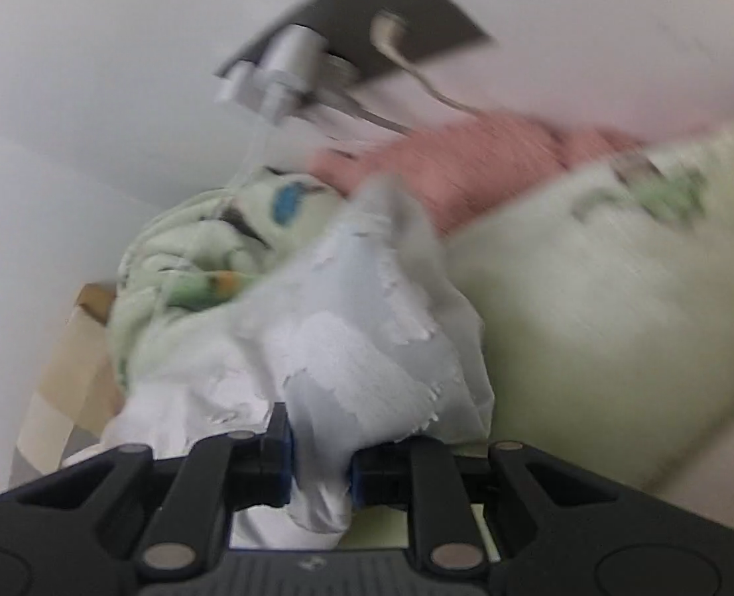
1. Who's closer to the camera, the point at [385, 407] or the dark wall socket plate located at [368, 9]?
The point at [385, 407]
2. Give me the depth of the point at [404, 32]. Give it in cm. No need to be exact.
27 cm
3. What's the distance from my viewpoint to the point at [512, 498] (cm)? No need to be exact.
8 cm
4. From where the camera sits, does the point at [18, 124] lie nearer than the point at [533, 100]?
No
